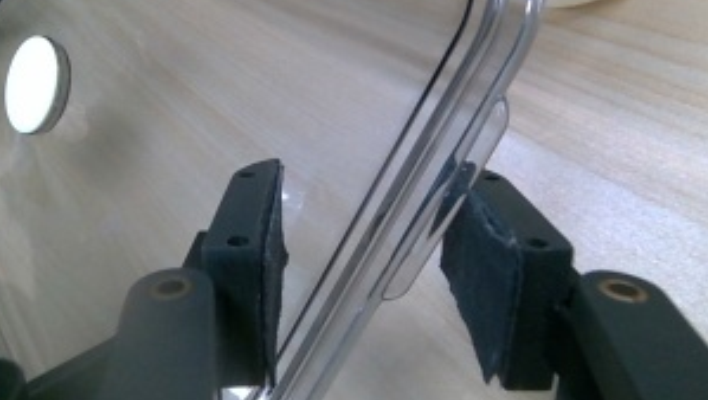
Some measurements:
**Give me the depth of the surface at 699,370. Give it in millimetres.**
56 millimetres

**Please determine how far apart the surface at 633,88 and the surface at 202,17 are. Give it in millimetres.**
157 millimetres

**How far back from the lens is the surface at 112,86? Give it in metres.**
0.215 metres

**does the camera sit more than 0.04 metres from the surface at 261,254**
yes

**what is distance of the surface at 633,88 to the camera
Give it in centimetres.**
12.6 centimetres

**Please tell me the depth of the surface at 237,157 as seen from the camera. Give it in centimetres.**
17.2 centimetres

